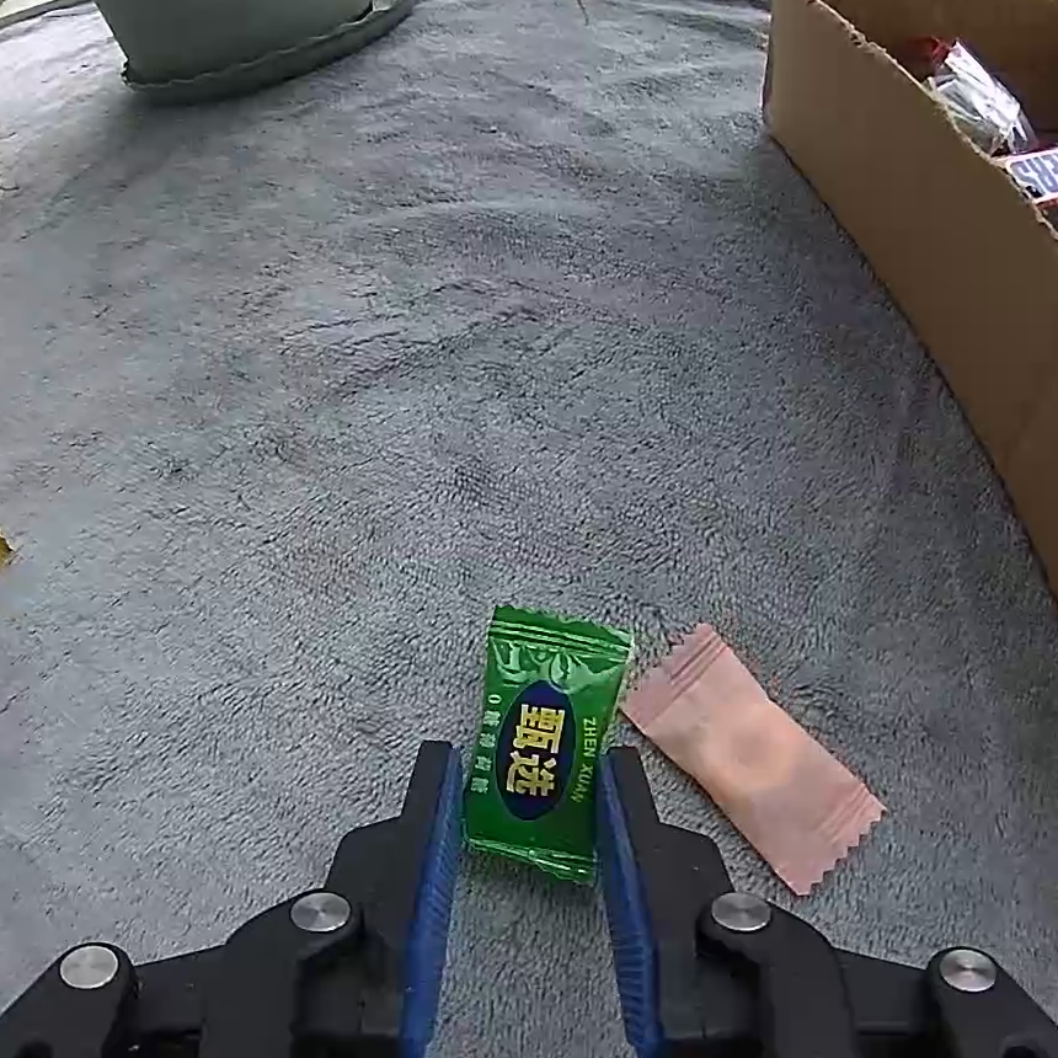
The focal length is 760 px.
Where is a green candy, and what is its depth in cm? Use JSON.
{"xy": [551, 672], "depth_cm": 12.4}
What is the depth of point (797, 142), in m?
0.191
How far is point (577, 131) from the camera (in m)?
0.218
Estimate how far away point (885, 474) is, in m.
0.151
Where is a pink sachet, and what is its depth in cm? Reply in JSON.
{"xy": [770, 778], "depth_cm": 12.2}
